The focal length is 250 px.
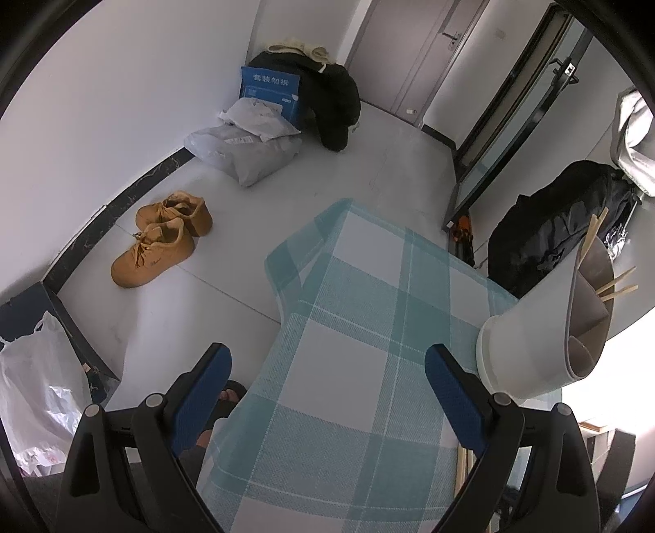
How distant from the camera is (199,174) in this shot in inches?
32.40

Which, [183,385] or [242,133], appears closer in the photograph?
[183,385]

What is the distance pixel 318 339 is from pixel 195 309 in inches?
19.95

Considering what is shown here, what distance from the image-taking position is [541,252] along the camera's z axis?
1.300 ft

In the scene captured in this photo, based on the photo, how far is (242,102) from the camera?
2.752ft

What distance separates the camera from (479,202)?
106.1 cm

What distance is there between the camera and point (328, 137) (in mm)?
1094

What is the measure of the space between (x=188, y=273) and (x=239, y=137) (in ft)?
1.85

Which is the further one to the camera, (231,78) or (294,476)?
(231,78)

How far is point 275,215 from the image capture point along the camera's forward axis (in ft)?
2.70

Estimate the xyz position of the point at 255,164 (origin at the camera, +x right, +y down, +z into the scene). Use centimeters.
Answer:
(-25.3, -40.6, 80.2)

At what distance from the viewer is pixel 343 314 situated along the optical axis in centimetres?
21.1

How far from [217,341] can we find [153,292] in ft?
0.75

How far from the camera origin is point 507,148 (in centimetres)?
67.1

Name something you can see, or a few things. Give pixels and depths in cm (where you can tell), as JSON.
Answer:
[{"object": "holder", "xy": [536, 328], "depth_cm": 16.0}, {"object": "white plastic bag", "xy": [37, 390]}, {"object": "black backpack", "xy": [557, 222]}]

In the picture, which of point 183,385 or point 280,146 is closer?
point 183,385

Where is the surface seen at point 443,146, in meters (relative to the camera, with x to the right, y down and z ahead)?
(1.056, -1.207, 1.894)

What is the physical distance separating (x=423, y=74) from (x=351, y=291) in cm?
235.6
